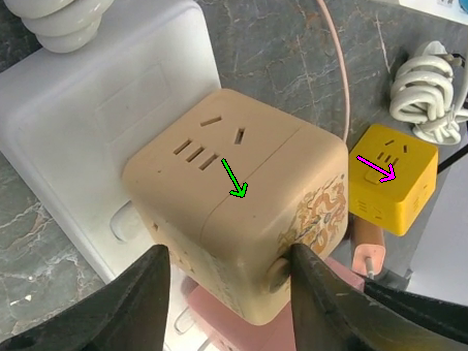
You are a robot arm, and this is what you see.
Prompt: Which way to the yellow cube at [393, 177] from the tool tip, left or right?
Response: right

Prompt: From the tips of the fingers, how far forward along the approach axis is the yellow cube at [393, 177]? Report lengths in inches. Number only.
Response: 6

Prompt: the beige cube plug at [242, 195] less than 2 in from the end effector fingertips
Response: Yes

